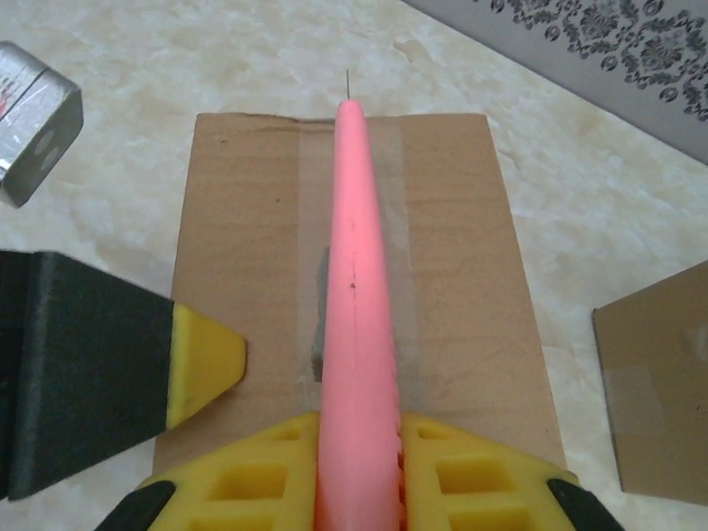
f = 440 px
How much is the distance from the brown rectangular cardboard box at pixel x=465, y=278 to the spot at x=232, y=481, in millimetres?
124 mm.

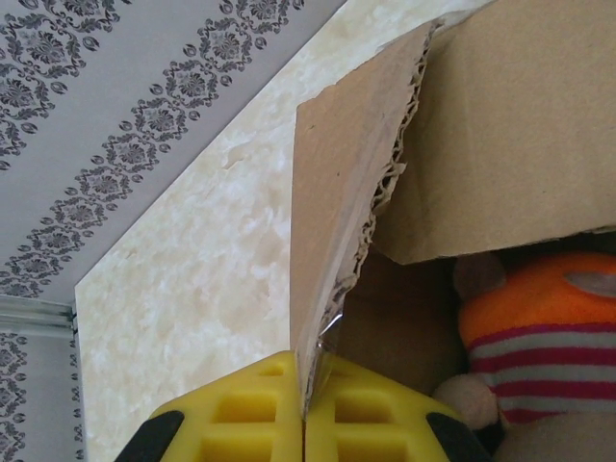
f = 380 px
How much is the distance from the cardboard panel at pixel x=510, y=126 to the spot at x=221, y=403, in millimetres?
87 mm.

